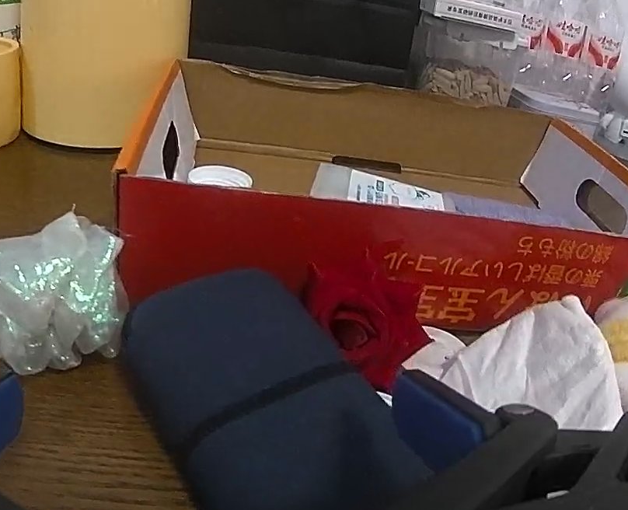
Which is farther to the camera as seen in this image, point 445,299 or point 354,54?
point 354,54

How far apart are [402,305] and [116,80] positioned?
0.924 ft

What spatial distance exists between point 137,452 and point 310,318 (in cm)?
8.4

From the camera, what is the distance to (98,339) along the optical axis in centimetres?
20.6

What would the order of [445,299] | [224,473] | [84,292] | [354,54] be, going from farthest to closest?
1. [354,54]
2. [445,299]
3. [84,292]
4. [224,473]

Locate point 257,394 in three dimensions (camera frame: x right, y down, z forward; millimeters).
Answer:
(-17, 44, 181)

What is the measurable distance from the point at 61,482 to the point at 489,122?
1.386 feet

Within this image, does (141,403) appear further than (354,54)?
No

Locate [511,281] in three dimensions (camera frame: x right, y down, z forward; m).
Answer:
(0.097, 0.013, 0.272)

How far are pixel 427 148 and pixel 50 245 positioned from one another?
347 mm

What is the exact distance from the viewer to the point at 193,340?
0.20 m

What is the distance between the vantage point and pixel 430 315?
0.28 m

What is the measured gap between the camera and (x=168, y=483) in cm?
18.6

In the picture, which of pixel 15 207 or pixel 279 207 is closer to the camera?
pixel 279 207

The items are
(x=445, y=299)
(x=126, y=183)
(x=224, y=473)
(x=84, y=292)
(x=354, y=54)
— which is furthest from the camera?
(x=354, y=54)

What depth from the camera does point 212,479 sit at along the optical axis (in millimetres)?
166

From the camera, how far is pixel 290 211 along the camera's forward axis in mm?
237

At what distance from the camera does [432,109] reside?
460 millimetres

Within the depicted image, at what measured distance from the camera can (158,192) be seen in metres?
0.23

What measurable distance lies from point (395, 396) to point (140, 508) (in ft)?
0.32

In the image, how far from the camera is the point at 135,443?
0.20 metres

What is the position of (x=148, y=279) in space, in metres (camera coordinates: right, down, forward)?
(-0.073, 0.011, 0.251)

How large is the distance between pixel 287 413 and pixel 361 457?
0.087 ft
